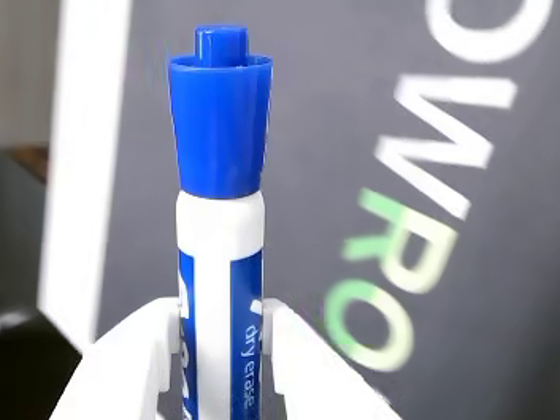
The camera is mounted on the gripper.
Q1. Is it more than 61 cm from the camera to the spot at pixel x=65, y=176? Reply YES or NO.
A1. NO.

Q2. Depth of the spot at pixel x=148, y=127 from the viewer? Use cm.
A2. Roughly 33 cm.

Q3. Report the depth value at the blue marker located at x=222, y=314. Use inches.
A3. Roughly 5 in.

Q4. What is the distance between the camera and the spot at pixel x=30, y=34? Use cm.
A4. Roughly 57 cm.

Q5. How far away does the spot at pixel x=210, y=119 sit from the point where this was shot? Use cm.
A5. Roughly 10 cm.

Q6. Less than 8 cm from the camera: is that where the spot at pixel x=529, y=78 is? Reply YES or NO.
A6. NO.

